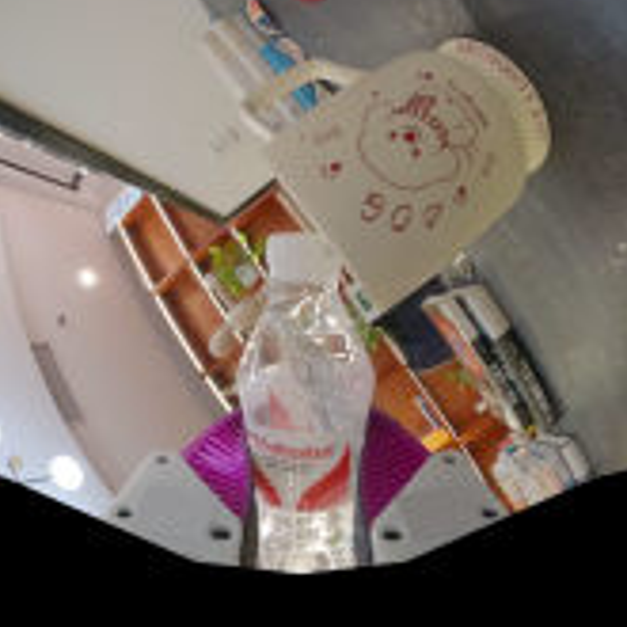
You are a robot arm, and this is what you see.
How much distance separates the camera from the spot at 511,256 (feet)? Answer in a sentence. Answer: From the viewpoint of this photo, the spot at 511,256 is 0.8 feet away.
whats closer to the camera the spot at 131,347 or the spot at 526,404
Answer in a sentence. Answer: Looking at the spot at 131,347 and the spot at 526,404, what sits nearer the lens is the spot at 526,404.
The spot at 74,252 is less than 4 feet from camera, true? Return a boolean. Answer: false
